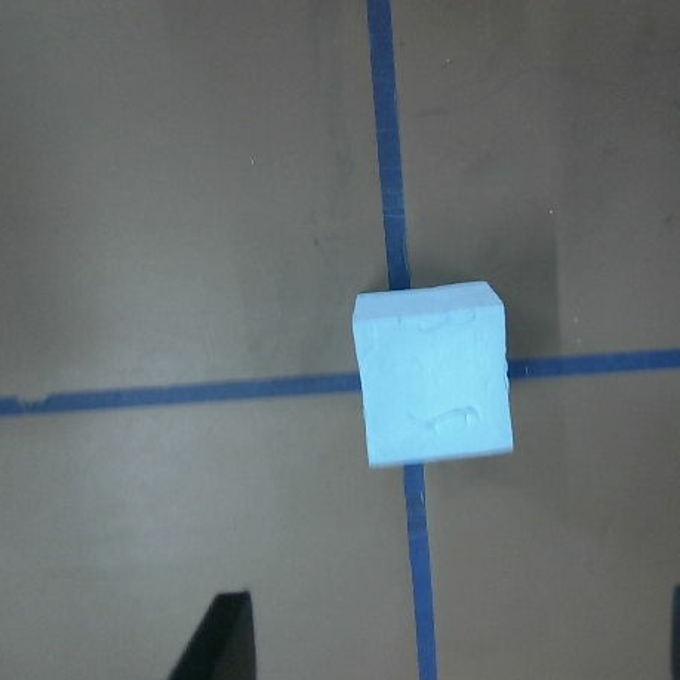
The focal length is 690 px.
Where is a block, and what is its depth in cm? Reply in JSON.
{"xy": [428, 344], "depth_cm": 26.7}
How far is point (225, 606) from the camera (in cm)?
13.7
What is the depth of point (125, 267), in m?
0.32
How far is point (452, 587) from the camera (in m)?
0.36
